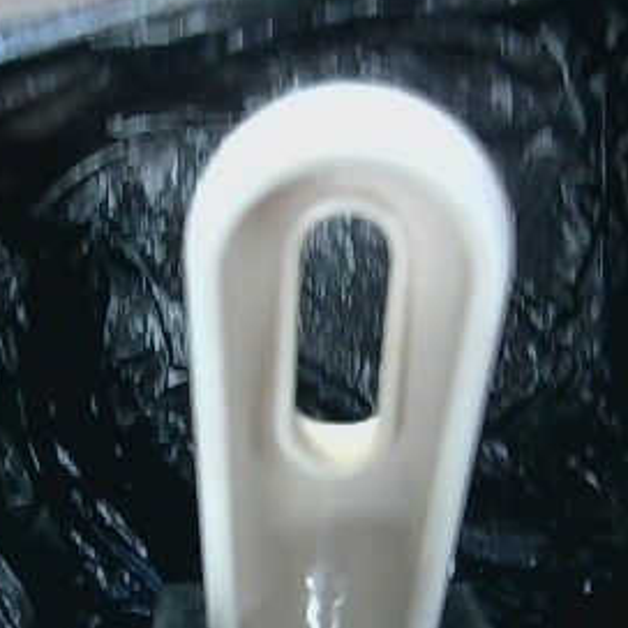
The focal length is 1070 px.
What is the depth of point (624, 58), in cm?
34.7
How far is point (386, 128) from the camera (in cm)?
10.4
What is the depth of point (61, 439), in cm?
39.9
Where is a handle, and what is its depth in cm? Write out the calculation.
Position in the image: (329, 520)
Edges: (196, 449), (465, 493)
Size in the image = √((465 - 196)² + (493 - 449)²) = 273 px
True size ≈ 3.3 cm
Depth = focal length × true size / size in the image = 1070 × 3.3 / 273 = 12.9 cm
